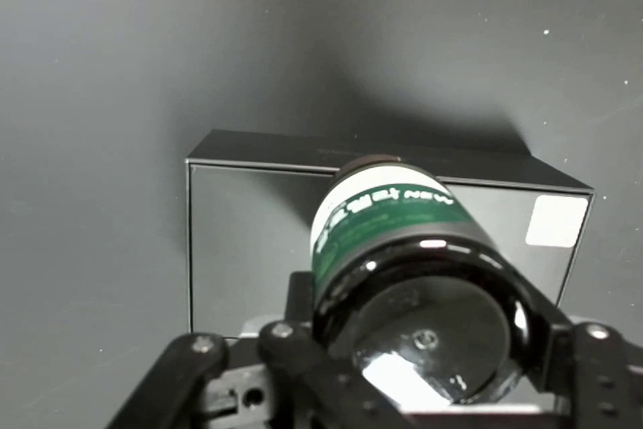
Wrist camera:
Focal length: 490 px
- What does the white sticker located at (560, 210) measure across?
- About 2.6 centimeters.
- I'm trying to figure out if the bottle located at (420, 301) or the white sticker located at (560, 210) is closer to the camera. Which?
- The bottle sits closer.
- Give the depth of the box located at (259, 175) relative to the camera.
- Estimated at 23.1 centimeters.
